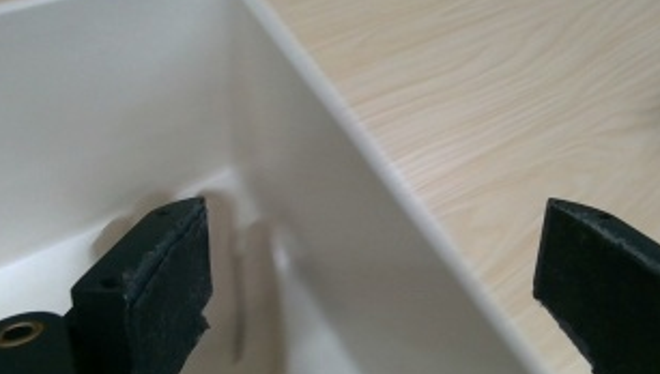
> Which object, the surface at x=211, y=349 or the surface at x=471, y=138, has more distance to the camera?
The surface at x=471, y=138
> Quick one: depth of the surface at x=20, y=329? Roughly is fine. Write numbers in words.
Sixty-two millimetres
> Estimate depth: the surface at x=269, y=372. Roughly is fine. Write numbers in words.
Two hundred forty-six millimetres
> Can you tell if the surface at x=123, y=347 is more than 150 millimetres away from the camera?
Nope
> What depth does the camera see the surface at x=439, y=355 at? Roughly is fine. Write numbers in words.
One hundred ninety millimetres
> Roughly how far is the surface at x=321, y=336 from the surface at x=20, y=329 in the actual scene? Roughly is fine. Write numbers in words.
Two hundred twelve millimetres
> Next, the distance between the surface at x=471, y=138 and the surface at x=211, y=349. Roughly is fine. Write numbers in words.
Two hundred thirty-five millimetres
